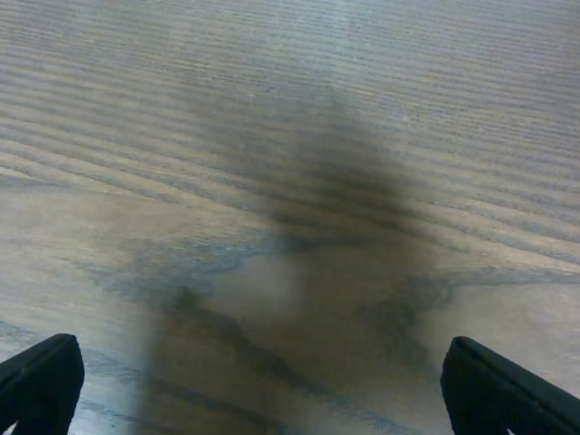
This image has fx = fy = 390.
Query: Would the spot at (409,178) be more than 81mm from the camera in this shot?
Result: yes
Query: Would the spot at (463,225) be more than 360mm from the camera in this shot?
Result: no
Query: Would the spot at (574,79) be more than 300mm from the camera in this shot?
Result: no
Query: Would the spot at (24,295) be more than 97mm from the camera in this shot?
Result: yes
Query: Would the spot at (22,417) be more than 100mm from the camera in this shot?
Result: no
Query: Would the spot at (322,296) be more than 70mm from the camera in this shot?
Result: yes
